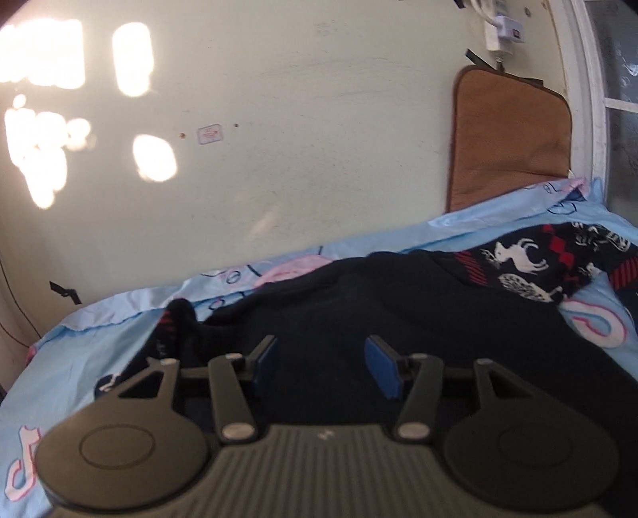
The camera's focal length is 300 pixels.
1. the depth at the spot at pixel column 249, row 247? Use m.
0.437 m.
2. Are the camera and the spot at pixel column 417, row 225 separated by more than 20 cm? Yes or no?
Yes
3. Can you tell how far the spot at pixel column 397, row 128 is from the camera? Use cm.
About 39.7 cm.
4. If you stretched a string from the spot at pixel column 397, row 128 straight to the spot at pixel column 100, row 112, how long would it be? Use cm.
They're about 45.1 cm apart.
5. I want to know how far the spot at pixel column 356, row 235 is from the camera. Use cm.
About 46.4 cm from the camera.
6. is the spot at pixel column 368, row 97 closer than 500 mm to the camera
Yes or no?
Yes
